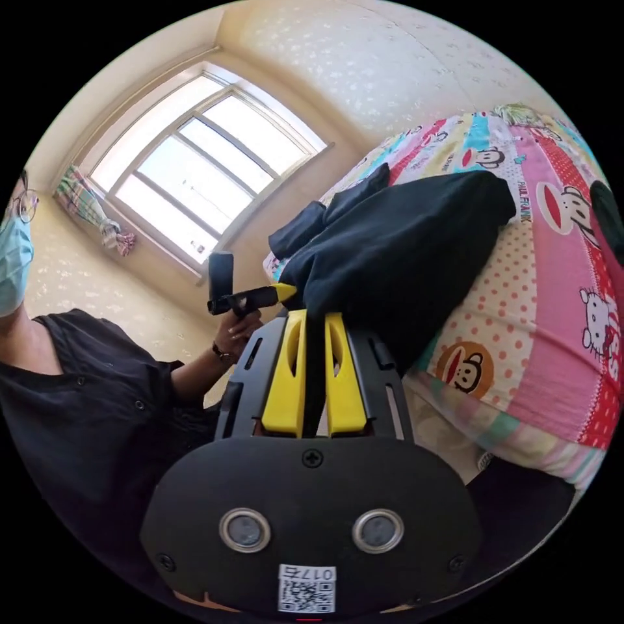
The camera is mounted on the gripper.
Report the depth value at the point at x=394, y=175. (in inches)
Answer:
21.8 in
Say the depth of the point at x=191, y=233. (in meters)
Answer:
1.345 m
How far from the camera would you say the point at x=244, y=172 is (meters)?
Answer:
1.347 m
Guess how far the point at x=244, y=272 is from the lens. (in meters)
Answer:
1.505 m
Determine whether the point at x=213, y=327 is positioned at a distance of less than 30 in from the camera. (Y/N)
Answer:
N
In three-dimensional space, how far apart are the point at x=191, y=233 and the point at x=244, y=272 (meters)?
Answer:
0.652 m
